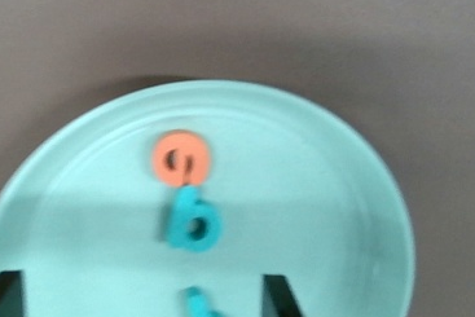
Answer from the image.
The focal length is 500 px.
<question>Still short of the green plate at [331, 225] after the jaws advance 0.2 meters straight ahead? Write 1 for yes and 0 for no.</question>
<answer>0</answer>
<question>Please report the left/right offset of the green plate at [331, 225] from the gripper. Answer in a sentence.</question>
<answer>The side-to-side move that centers the gripper on the green plate at [331, 225] is 0.085 meters to the right.</answer>
